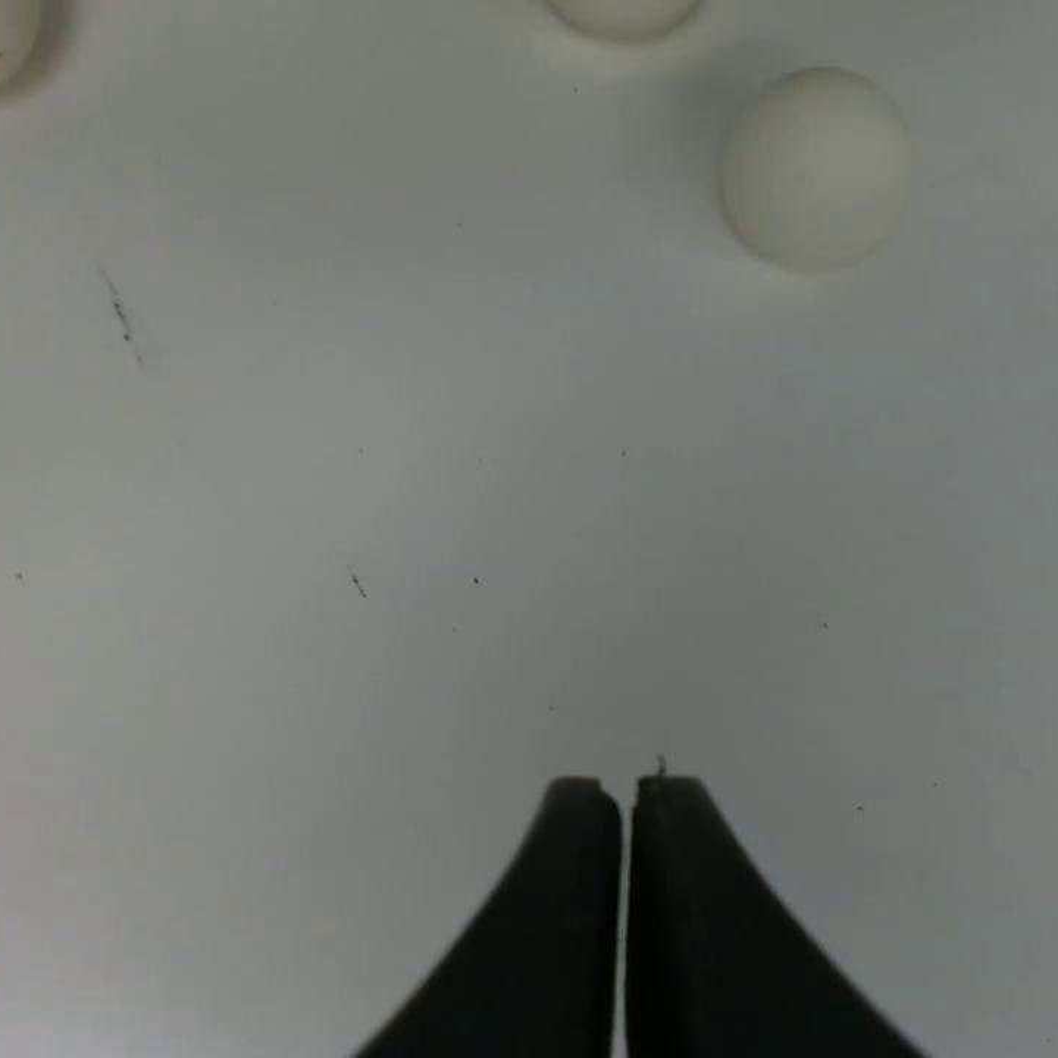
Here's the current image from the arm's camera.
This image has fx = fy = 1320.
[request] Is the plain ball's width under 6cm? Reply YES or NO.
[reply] YES
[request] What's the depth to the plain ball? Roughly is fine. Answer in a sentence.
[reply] The distance from the camera to the plain ball comes out to 27cm.
